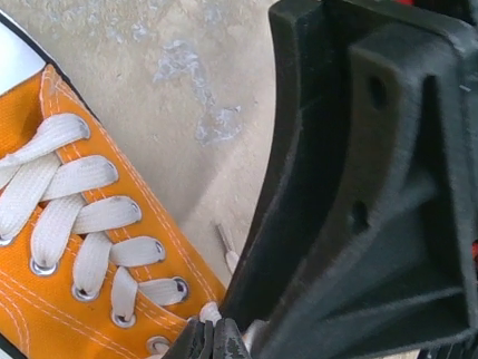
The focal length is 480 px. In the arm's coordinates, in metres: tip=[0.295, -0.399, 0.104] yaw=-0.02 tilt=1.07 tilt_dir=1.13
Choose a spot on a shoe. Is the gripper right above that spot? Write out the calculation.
Shoe: pixel (7, 216)
Where the gripper would land: (168, 326)
Error right in the image ≈ -0.053 m
Error up in the image ≈ 0.035 m
Image right, in the arm's axes = (cos(yaw), sin(yaw)) = (cos(-0.02), sin(-0.02)) = (1.000, -0.020)
Image up, in the arm's axes = (-sin(yaw), cos(yaw)) = (0.020, 1.000)
Move = error right * image right + error up * image up = -0.053 * (1.000, -0.020) + 0.035 * (0.020, 1.000) = (-0.052, 0.036) m
New position = tip + move = (0.295, -0.399) + (-0.052, 0.036) = (0.243, -0.363) m
Distance to move = sqrt((-0.052)^2 + 0.036^2) = 0.063 m
Lined up (within 0.02 m)? 0.063 >= 0.02, so no
